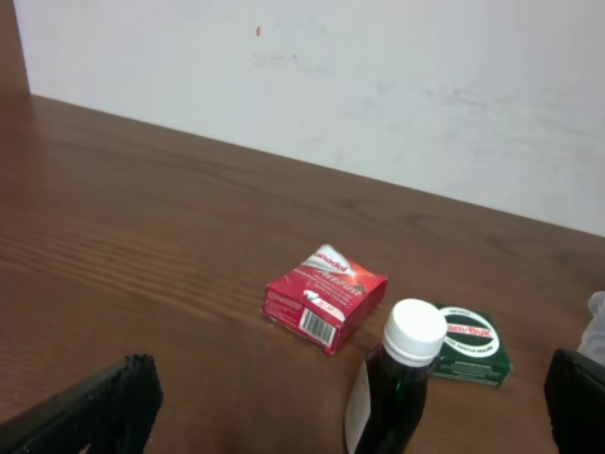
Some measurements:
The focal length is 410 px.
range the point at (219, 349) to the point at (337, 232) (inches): 8.2
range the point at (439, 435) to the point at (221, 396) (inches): 6.0
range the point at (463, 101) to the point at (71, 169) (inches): 19.5
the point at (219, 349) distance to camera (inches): 12.2
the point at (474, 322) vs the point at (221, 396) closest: point at (221, 396)
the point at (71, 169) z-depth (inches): 19.8
